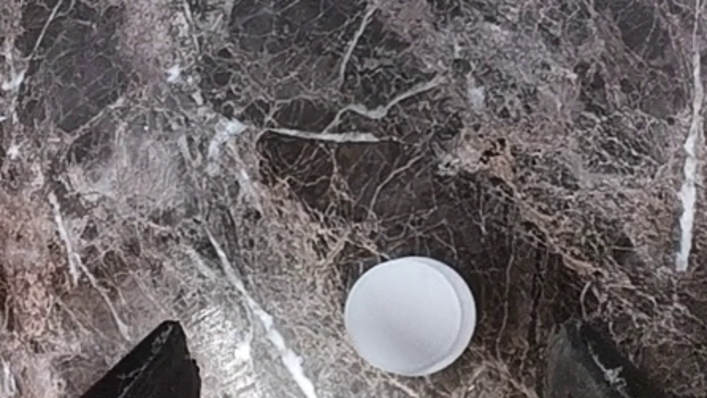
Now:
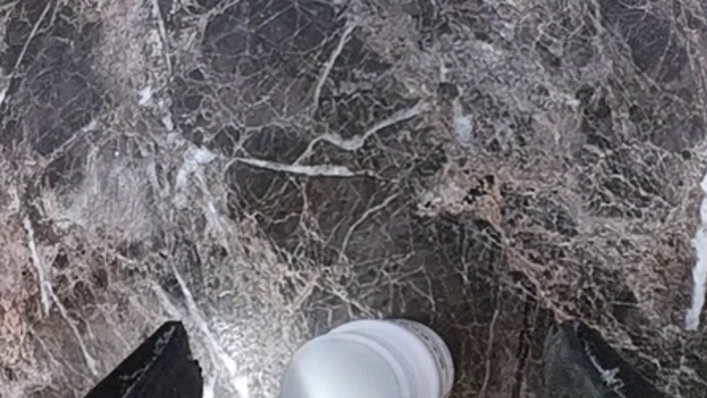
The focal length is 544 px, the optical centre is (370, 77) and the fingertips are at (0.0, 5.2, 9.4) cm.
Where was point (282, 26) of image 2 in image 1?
[307, 8]
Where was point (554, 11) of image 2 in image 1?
out of view
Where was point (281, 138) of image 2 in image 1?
[310, 109]
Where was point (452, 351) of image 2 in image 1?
[474, 294]
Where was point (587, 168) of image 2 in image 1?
[585, 132]
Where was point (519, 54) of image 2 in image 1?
[523, 34]
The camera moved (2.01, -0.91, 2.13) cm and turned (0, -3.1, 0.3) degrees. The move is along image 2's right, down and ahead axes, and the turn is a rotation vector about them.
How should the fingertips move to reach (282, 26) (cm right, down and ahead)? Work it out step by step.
Match in image 1: (307, 8)
Lens distortion: small
Corrected for the turn = (307, 8) rotated by (0, 3.1, -0.3) degrees = (336, 9)
Shift in x = 336 − 282 = 54 px
Pixels from centre = 336 − 370 = -34 px
Depth = (focal length × move right − pixels from centre × move ahead) ÷ shift = (544 × 2.01 − (-34) × 2.13) ÷ 54 = (1093.44 − (-72.42)) ÷ 54 = 1165.86 ÷ 54 = 21.6 cm
Right of the camera = (x − centre x) × depth ÷ focal length = (282 − 370) × 21.6 ÷ 544 = -3.5 cm
Down from the camera = (y − centre y) × depth ÷ focal length = (26 − 77) × 21.6 ÷ 544 = -2.0 cm
From the fingertips = (right, down, depth) − fingertips = (-3.5, -2.0, 21.6) − (0.0, 5.2, 9.4) = (-3.5, -7.2, 12.2) cm
Would the fingertips close on that exact spot? no
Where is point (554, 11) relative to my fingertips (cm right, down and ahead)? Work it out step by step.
Match in image 1: out of view, so can't triangulate
Estimated depth ≈ 18.5 cm
Right of the camera ≈ 6.5 cm
Down from the camera ≈ -2.3 cm
From the fingertips = (right, down, depth) − fingertips = (6.5, -2.3, 18.5) − (0.0, 5.2, 9.4) = (6.5, -7.5, 9.1) cm
Would the fingertips close on that exact spot? no
